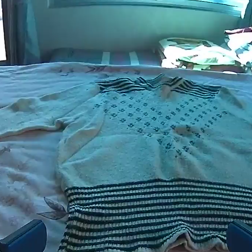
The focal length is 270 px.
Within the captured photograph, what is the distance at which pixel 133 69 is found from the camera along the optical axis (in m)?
0.81

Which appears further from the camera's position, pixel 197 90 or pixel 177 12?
pixel 177 12

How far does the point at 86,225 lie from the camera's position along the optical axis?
1.009ft

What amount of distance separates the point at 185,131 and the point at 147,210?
215mm

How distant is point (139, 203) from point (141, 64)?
5.351 feet

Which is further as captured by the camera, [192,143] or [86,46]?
[86,46]

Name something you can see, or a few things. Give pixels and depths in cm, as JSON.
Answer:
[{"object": "sweater", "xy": [167, 156], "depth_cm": 43.3}]

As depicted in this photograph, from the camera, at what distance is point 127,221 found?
0.32 metres

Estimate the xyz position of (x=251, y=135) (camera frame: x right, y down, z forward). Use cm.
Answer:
(25.0, 1.5, 50.6)

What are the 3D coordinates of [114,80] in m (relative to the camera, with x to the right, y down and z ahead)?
(-0.031, -0.120, 0.710)

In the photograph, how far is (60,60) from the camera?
1.95 metres

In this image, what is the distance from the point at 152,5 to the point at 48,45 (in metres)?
0.90

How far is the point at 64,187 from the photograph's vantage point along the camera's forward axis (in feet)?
1.21

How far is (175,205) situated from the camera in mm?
344

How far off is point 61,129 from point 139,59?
1.55 metres

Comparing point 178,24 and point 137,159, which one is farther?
point 178,24

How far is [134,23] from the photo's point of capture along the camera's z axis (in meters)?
2.13

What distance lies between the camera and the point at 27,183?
378mm
